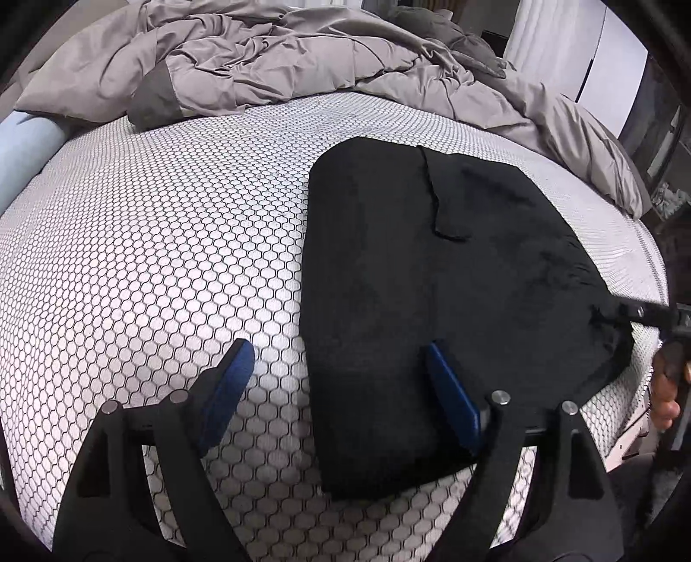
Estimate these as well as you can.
- Range to the spot at [473, 99], in cm?
- Around 52.3 centimetres
- how far the spot at [340, 391] from the spot at [169, 402]
Report lengths in cm.
- Around 7.5 centimetres
- How far into the scene is the spot at [385, 322], counting from the camera, in cm?
- Around 13.7 centimetres
- Estimate depth: the spot at [169, 402]. Report lengths in cm.
- Around 6.2 centimetres
- If I'm looking through this camera, how far away is the spot at [258, 78], in cm?
- Around 38.8 centimetres
